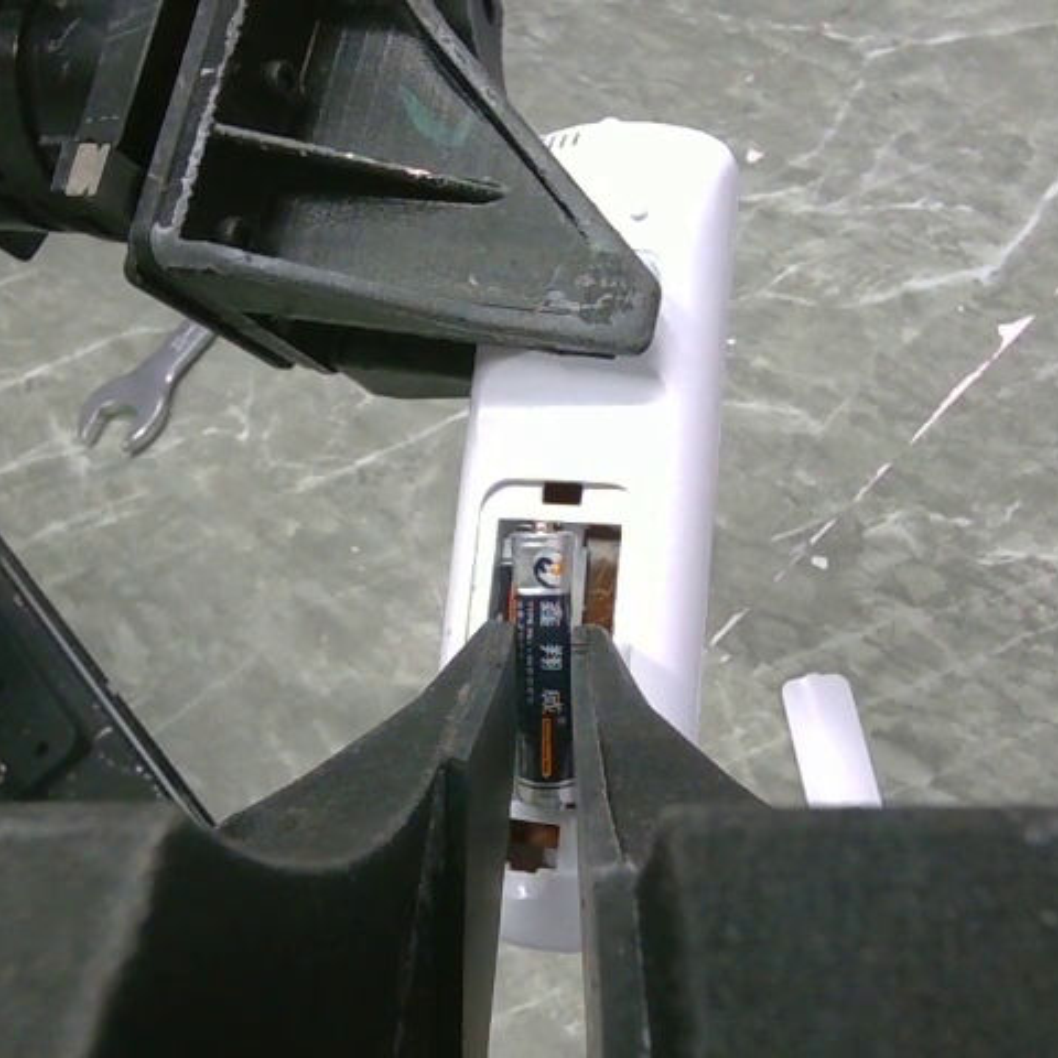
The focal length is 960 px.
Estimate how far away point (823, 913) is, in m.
0.031
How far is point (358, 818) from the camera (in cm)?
7.5
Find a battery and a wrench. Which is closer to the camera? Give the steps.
Battery: at (543, 583), depth ≈ 15.1 cm
Wrench: at (135, 395), depth ≈ 49.3 cm
Comparison: 15.1 < 49.3
Answer: battery
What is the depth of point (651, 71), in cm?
58.6
